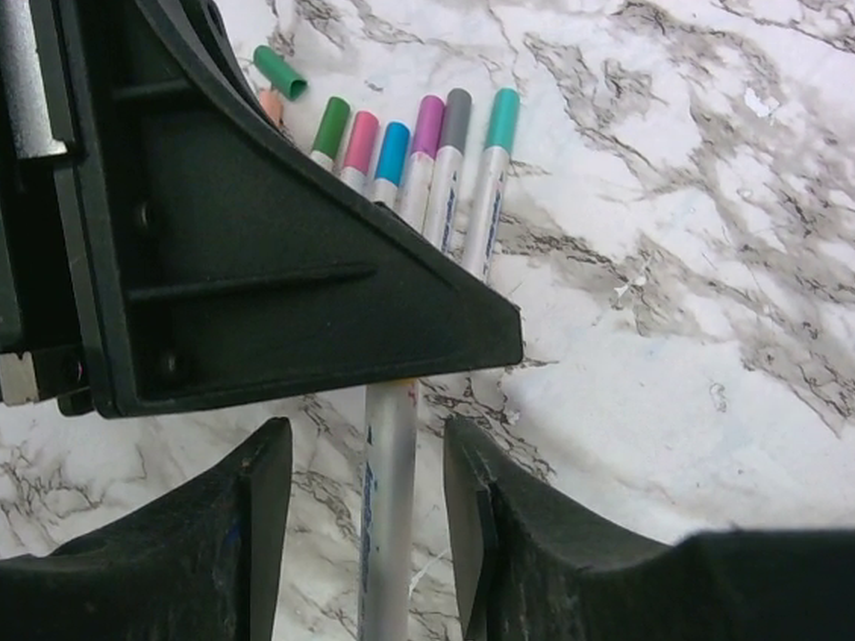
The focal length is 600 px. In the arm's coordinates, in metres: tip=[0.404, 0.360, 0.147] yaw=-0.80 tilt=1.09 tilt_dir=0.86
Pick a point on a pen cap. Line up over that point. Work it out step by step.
Pen cap: pixel (458, 102)
Where the gripper would land: (368, 429)
Gap right in the picture: about 0.023 m
Gap up in the picture: about 0.163 m
Picture right, in the arm's axes = (cos(yaw), sin(yaw)) = (cos(-0.80), sin(-0.80)) = (0.697, -0.717)
Picture up, in the arm's axes = (-sin(yaw), cos(yaw)) = (0.717, 0.697)
Move = gap right * picture right + gap up * picture up = 0.023 * (0.697, -0.717) + 0.163 * (0.717, 0.697) = (0.133, 0.097) m
New position = tip + move = (0.404, 0.360) + (0.133, 0.097) = (0.537, 0.457) m
Distance to move = sqrt(0.133^2 + 0.097^2) = 0.165 m
Lined up already (within 0.02 m)? 0.165 >= 0.02, so no
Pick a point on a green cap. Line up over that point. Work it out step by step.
Green cap: pixel (505, 109)
Where the gripper would land: (368, 429)
Gap right in the picture: about 0.044 m
Gap up in the picture: about 0.156 m
Picture right, in the arm's axes = (cos(yaw), sin(yaw)) = (cos(-0.80), sin(-0.80)) = (0.697, -0.717)
Picture up, in the arm's axes = (-sin(yaw), cos(yaw)) = (0.717, 0.697)
Move = gap right * picture right + gap up * picture up = 0.044 * (0.697, -0.717) + 0.156 * (0.717, 0.697) = (0.143, 0.077) m
New position = tip + move = (0.404, 0.360) + (0.143, 0.077) = (0.547, 0.437) m
Distance to move = sqrt(0.143^2 + 0.077^2) = 0.162 m
Lined up already (within 0.02 m)? 0.162 >= 0.02, so no
